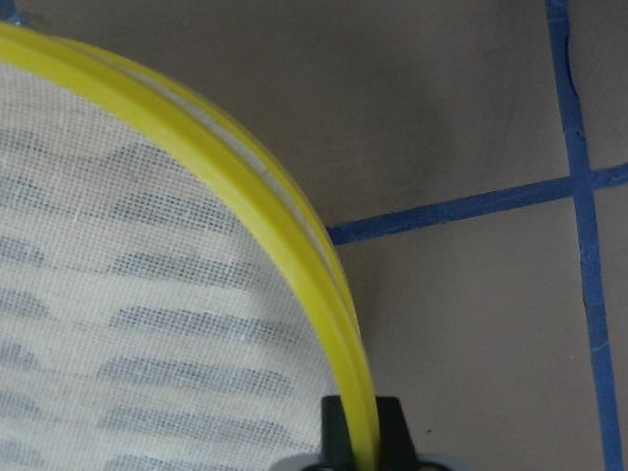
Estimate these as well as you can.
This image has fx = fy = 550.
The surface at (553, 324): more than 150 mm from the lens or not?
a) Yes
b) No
a
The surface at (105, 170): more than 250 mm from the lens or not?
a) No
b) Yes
a
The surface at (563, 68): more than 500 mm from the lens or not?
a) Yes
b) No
b
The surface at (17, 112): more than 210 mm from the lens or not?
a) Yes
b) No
b
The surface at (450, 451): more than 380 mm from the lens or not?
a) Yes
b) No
b
